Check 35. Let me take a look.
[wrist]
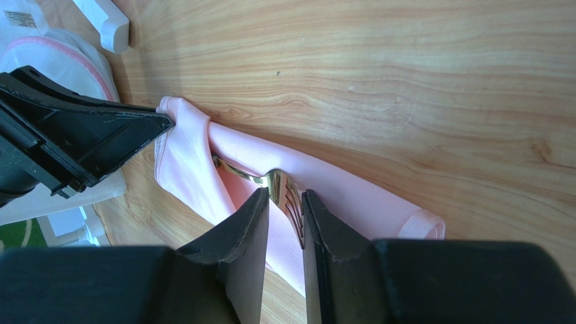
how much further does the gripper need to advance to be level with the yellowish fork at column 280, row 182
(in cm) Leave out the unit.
1.3
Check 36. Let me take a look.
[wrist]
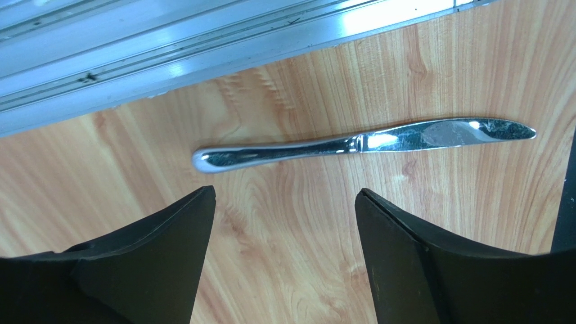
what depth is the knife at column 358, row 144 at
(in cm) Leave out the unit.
16.2
